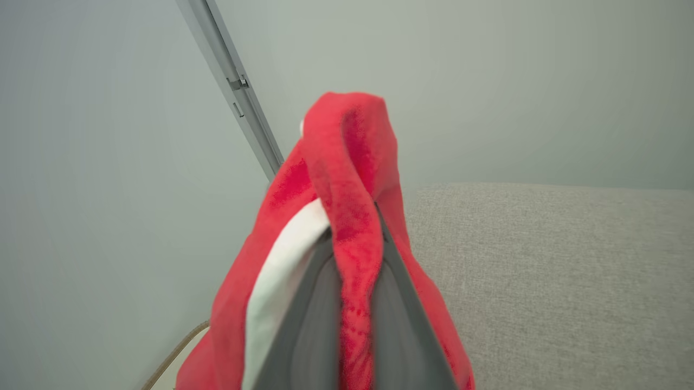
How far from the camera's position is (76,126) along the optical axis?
0.371m

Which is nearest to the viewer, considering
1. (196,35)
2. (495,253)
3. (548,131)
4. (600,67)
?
(495,253)

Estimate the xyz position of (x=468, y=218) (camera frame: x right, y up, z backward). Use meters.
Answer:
(0.138, -0.036, -0.300)

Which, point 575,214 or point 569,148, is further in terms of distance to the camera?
point 569,148

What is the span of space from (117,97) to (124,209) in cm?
18.4

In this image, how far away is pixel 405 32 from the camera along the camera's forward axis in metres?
0.467

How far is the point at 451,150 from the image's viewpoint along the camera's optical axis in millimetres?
563

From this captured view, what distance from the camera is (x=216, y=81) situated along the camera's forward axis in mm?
577

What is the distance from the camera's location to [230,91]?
61.3 centimetres

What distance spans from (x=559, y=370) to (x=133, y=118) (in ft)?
2.026

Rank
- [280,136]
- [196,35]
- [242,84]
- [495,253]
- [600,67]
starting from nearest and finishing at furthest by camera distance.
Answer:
[495,253]
[600,67]
[196,35]
[242,84]
[280,136]

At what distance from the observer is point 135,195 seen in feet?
1.467

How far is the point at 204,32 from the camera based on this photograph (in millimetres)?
545

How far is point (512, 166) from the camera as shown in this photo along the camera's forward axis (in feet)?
1.753

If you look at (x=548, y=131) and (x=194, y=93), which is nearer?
(x=548, y=131)

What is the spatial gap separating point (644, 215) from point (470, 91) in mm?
322

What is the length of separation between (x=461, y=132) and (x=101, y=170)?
63.6 centimetres

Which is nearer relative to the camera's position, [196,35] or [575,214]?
[575,214]

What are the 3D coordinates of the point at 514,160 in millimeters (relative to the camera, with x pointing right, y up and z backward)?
(335, 55, -526)

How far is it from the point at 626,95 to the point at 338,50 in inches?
19.55

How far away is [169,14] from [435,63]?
0.491 m

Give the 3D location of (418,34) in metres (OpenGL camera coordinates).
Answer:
(0.125, 0.269, -0.461)

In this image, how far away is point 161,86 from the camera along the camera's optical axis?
0.475 meters
